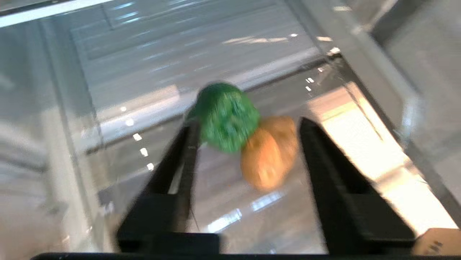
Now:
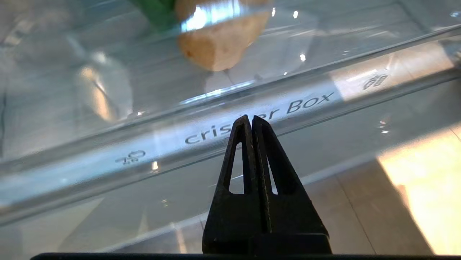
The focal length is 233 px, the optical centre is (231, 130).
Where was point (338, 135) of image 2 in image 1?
[272, 98]
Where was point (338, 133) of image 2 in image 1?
[271, 97]
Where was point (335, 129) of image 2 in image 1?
[270, 94]
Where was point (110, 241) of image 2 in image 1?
[156, 160]
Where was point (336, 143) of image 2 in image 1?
[271, 102]
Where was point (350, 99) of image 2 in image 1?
[277, 77]
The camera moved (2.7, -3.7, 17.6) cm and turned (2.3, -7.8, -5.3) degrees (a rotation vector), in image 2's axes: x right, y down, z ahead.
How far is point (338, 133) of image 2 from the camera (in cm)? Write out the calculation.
Same point in image 1: (271, 97)
Lens distortion: small
Corrected for the turn = (271, 97) rotated by (-2.3, 7.8, 5.3) degrees = (307, 111)
Disparity in x = 307 - 338 = -31 px
Pixels from centre = 307 - 231 = 76 px
Depth = (focal length * move right - pixels from centre * move ahead) / disparity = (233 * 2.7 - 76 * 17.6) / (-31) = (629.1 - 1337.6) / (-31) = -708.5 / (-31) = 22.9 cm
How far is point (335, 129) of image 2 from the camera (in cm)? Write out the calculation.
Same point in image 1: (270, 94)
Lens distortion: small
Corrected for the turn = (270, 94) rotated by (-2.3, 7.8, 5.3) degrees = (306, 108)
Disparity in x = 306 - 335 = -29 px
Pixels from centre = 306 - 231 = 75 px
Depth = (focal length * move right - pixels from centre * move ahead) / disparity = (233 * 2.7 - 75 * 17.6) / (-29) = (629.1 - 1320) / (-29) = -690.9 / (-29) = 23.8 cm
